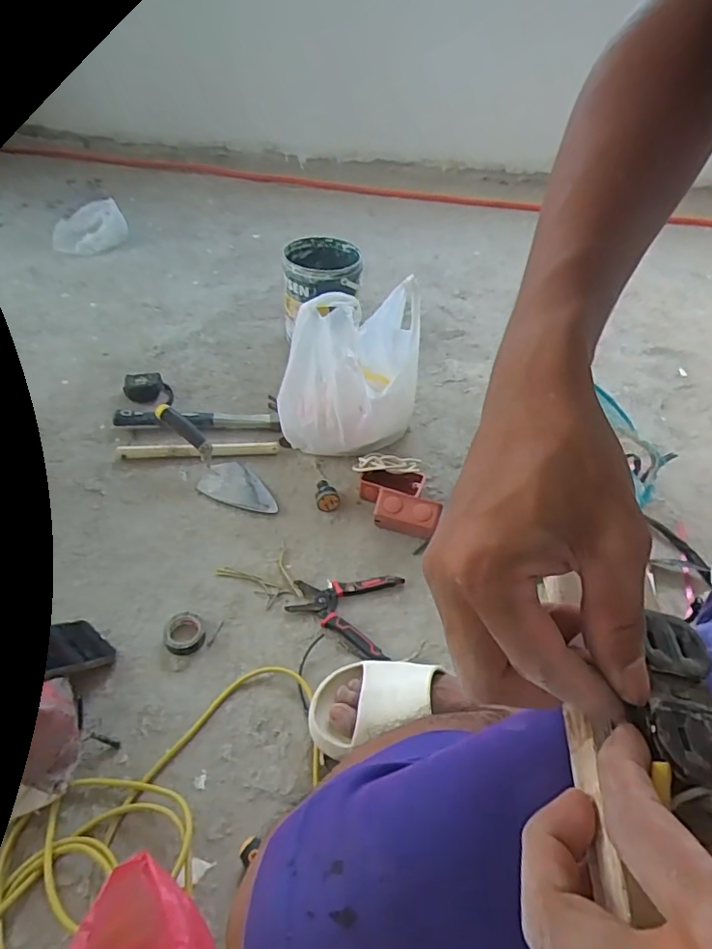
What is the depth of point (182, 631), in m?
0.703
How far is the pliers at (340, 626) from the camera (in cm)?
76.5
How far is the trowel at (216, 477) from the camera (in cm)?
91.2
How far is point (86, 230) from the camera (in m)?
1.478
